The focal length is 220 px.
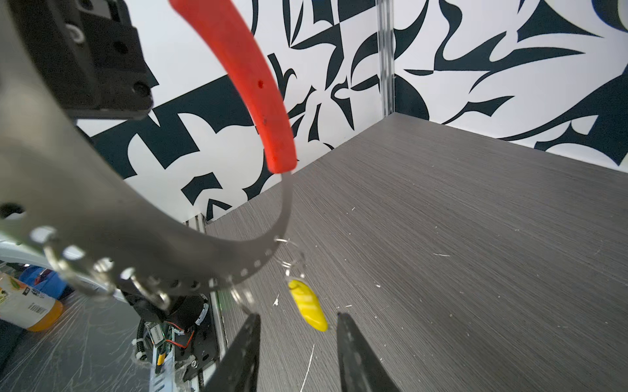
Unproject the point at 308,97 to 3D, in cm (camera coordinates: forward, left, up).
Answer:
(67.1, -2.6, 28.8)

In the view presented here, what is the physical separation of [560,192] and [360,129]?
0.538 meters

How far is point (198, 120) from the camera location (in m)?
0.563

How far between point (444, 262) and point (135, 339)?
55.9 cm

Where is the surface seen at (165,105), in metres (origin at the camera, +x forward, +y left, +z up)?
(0.518, 0.315, 0.206)

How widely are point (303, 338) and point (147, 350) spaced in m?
0.285

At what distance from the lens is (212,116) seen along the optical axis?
0.575 meters

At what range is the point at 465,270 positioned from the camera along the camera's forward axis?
338 mm

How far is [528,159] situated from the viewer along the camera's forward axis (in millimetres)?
454

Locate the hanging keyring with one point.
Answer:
(307, 305)

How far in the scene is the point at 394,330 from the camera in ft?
1.018

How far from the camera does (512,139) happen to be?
521 millimetres

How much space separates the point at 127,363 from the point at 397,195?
0.601 m

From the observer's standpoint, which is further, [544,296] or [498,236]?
[498,236]

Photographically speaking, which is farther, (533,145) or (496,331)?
(533,145)

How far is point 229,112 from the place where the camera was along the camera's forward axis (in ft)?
1.933

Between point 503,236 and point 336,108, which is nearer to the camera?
point 503,236

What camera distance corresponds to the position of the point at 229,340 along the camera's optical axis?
370mm
